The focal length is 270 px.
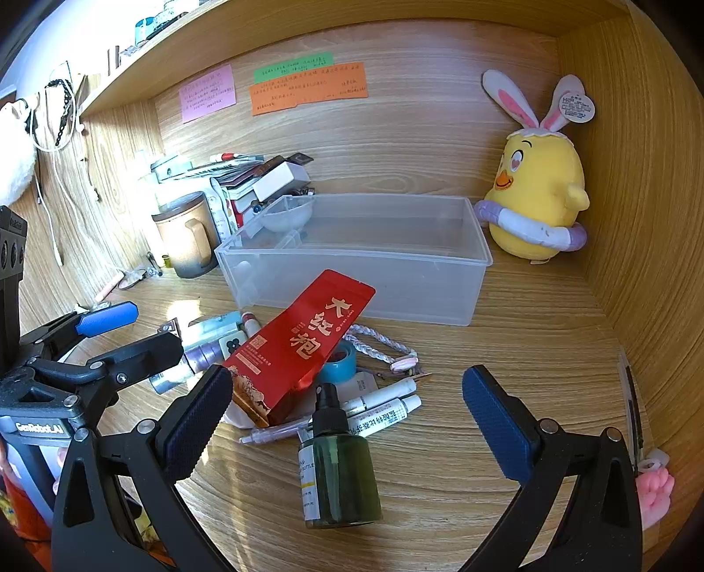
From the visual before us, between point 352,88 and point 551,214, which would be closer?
point 551,214

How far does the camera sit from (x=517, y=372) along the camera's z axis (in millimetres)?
187

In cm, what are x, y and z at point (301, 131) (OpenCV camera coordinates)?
(-7.7, -27.3, 40.1)

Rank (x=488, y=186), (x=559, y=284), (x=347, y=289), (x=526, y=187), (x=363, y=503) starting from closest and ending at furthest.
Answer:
(x=363, y=503) → (x=347, y=289) → (x=526, y=187) → (x=559, y=284) → (x=488, y=186)

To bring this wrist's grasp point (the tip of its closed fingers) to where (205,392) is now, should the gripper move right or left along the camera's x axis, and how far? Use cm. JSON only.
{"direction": "left", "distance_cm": 5.2}

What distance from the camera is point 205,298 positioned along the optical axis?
1.068 feet

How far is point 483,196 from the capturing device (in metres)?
0.390

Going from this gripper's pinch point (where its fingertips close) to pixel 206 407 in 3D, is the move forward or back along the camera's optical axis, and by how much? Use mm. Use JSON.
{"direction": "back", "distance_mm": 48}

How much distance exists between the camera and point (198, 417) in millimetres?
74

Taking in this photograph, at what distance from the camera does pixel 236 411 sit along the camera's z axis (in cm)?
17.2

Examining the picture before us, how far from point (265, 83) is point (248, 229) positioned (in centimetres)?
29.1

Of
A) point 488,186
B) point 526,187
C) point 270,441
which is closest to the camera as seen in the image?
point 270,441

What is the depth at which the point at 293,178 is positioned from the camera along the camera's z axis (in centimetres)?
38.5

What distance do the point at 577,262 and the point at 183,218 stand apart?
0.568 metres

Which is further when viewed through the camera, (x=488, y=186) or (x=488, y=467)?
(x=488, y=186)

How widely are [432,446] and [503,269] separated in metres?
0.241

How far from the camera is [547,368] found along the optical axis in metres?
0.181

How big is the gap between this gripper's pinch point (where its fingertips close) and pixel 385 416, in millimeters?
62

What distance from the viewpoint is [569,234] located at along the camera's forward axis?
21.6 centimetres

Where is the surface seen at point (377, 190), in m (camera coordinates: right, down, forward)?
(0.051, -0.172, 0.435)

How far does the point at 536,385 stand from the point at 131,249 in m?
0.673

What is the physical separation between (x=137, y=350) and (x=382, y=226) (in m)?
0.319

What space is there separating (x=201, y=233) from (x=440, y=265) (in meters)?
0.288

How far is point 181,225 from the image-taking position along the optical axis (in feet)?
1.034

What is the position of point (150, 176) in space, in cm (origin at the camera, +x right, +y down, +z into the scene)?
(-32.0, -18.9, 32.9)

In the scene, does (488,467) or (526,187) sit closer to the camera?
(488,467)

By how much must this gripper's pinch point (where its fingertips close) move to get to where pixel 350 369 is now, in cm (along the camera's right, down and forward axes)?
(0.2, 2.2, 7.1)
